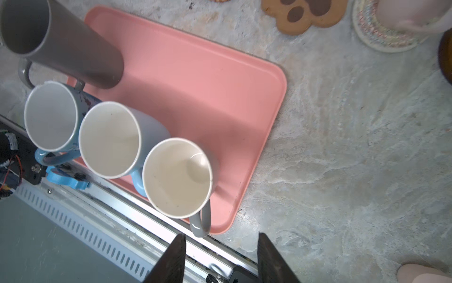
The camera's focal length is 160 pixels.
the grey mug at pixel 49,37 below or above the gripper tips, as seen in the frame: above
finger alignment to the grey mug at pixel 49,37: 20 cm to the left, 12 cm up
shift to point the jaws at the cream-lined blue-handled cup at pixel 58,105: 23 cm to the left, 4 cm up
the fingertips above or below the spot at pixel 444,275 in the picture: above
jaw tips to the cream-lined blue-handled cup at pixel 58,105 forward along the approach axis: 16 cm
